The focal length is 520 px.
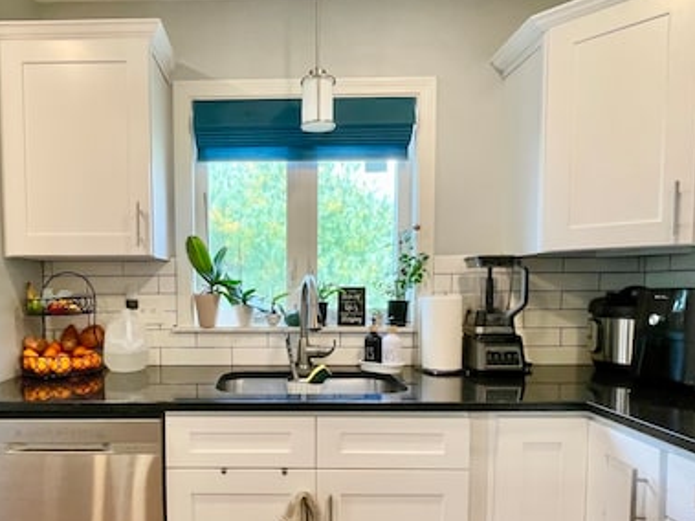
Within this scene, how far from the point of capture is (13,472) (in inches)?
56.7

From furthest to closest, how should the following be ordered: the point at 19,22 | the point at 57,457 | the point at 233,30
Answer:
the point at 233,30, the point at 19,22, the point at 57,457

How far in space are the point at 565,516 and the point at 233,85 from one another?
2.04m

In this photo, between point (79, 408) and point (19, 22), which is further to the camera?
point (19, 22)

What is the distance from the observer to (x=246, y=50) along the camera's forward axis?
232 cm

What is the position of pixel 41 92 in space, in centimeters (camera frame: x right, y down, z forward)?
(-113, -62, 182)

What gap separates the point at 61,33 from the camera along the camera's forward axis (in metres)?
1.83

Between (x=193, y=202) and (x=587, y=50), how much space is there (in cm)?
156

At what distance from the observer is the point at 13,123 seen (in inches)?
70.8

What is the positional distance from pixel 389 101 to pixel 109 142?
47.0 inches

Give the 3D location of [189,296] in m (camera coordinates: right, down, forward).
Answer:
(-0.71, 0.16, 2.25)

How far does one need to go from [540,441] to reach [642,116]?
3.57ft

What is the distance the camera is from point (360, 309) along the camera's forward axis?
7.70 ft

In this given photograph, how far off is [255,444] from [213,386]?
333 millimetres

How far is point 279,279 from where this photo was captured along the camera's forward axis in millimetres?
2392

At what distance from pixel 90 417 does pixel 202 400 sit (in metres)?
0.35

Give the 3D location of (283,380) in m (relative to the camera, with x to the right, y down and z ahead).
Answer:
(-0.28, 0.51, 2.15)

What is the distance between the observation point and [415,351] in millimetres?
2334

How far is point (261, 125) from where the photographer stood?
7.62 ft

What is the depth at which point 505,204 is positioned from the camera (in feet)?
7.88

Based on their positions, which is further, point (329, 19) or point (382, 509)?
point (329, 19)

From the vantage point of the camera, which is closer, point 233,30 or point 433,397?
point 433,397

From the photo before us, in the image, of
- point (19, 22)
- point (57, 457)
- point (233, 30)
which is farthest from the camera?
point (233, 30)
